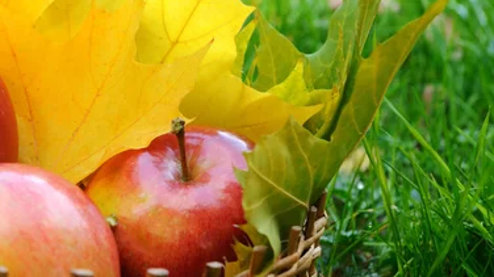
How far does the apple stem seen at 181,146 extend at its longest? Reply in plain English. The span of the apple stem seen at 181,146 along its longest direction is 2.1 cm.
